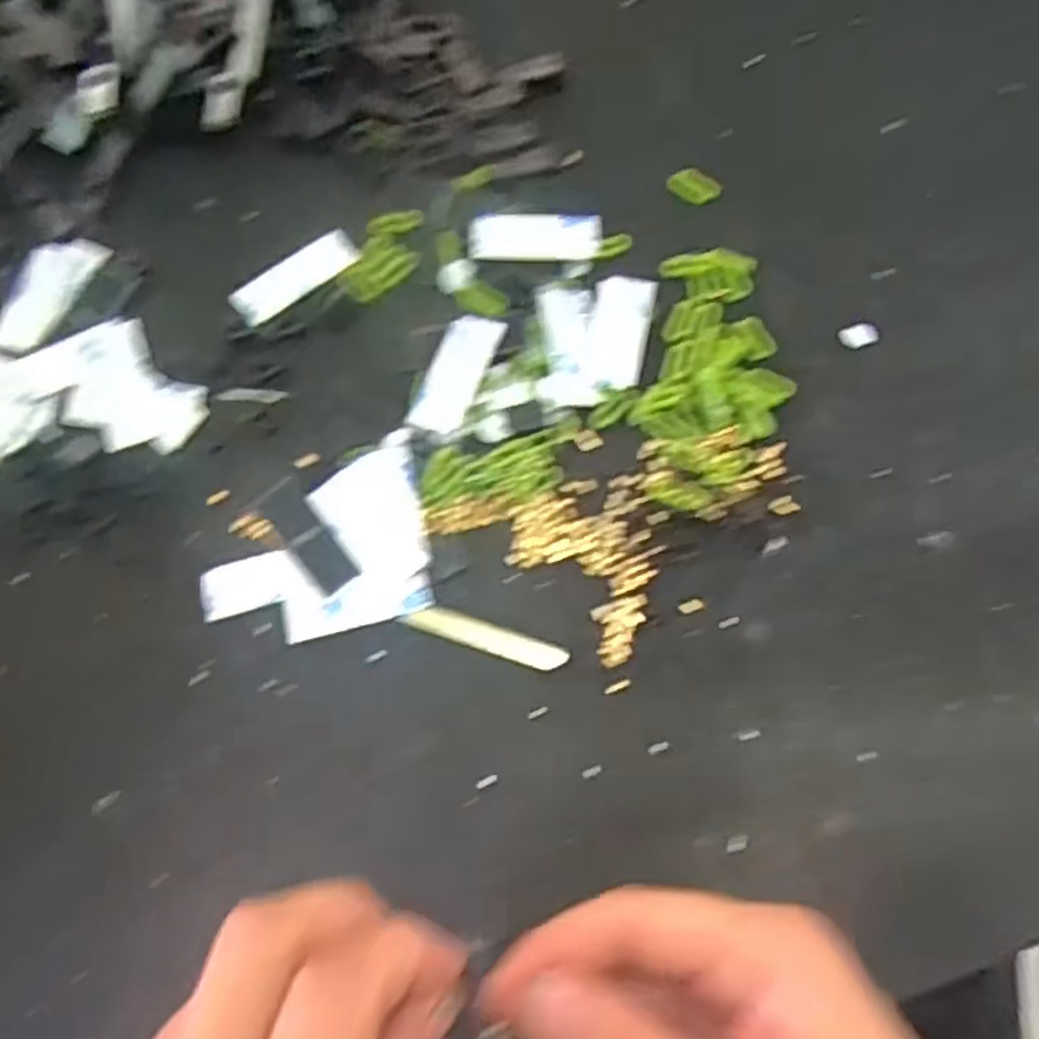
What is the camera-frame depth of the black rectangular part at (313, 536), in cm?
31.6
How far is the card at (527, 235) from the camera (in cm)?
34.8
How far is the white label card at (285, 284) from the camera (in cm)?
35.4
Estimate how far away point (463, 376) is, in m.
0.331
